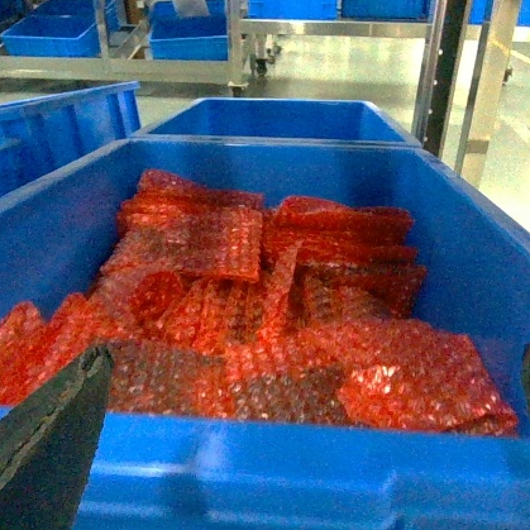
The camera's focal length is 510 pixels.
Operator: fingers to the large blue bin at column 173, row 481 how far
Robot: Approx. 61 mm.
